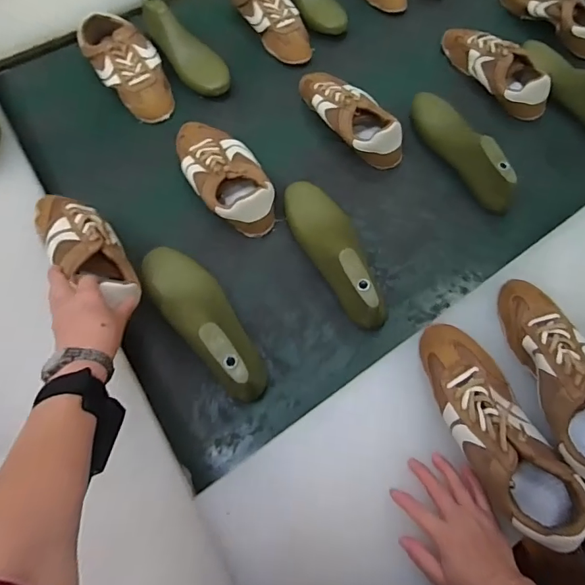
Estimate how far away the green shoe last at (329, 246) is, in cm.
65.0
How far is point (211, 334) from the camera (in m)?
0.578
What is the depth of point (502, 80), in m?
0.815
